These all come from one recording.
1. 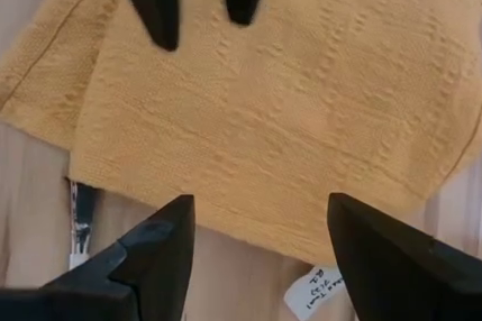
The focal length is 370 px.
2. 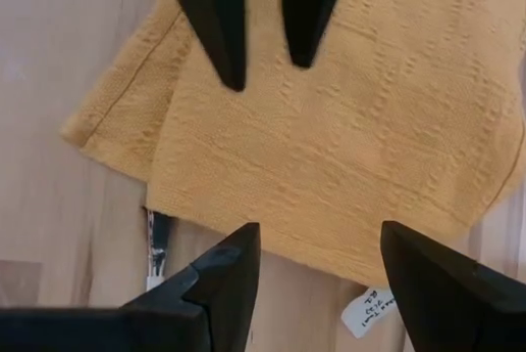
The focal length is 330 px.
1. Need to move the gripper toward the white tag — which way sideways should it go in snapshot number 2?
right
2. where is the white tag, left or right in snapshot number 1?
right
